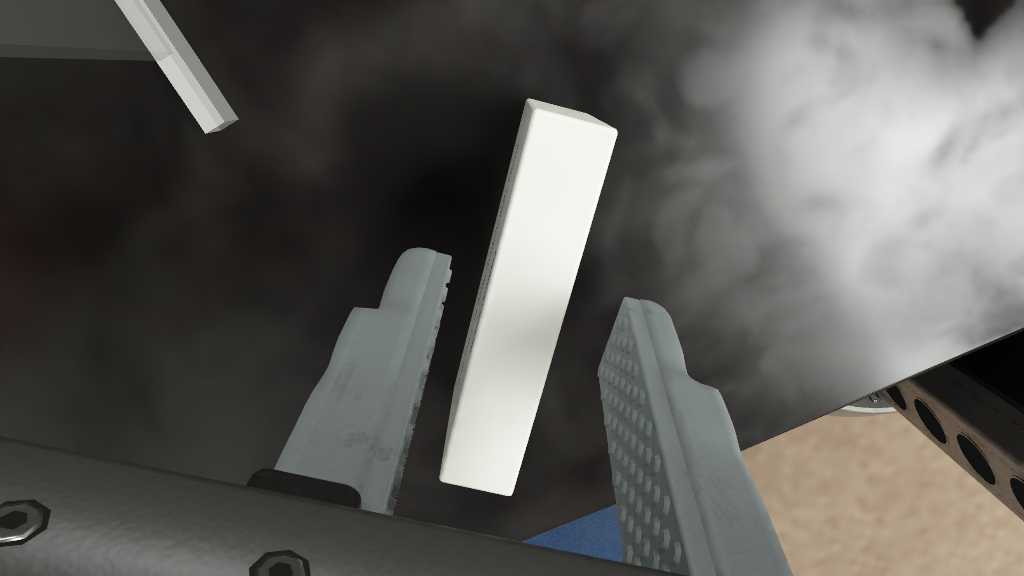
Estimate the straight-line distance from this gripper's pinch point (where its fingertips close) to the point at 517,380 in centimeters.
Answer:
1.6

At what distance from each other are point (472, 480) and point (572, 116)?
87 mm

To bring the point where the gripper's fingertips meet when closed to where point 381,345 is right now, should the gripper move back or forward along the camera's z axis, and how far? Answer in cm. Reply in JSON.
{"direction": "back", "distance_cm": 4.3}

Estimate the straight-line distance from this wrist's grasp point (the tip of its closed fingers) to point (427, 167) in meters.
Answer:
0.06

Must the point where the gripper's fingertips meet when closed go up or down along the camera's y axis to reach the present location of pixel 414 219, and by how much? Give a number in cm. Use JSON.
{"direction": "up", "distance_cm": 2.5}

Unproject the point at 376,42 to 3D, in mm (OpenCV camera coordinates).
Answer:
(-36, -65, 185)

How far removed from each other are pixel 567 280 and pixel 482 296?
2.5cm

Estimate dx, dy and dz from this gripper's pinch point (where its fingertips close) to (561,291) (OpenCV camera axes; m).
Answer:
(0.007, -0.005, -0.001)

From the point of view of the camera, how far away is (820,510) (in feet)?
4.70

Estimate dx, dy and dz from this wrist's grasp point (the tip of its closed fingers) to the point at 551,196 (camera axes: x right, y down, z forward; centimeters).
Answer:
(0.5, -2.5, -0.7)

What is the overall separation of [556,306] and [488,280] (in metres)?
0.02

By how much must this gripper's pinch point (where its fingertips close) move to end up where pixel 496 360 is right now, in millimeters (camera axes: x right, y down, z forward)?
(-7, 10, 4)

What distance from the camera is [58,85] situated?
7.37 inches

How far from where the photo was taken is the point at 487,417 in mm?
161

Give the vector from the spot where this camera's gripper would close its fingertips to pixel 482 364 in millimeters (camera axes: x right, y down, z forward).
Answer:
(-10, 11, 4)

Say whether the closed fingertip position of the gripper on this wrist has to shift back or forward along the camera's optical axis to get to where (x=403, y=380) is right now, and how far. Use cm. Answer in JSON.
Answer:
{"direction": "back", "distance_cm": 4.8}

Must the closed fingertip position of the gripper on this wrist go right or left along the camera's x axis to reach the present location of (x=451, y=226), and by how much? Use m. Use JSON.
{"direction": "left", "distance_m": 0.021}

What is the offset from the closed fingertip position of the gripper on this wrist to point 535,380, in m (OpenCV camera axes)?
(0.002, 0.015, 0.006)

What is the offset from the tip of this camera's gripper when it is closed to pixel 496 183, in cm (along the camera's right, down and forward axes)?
(-0.8, -3.5, 4.3)

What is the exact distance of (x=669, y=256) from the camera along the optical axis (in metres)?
0.20
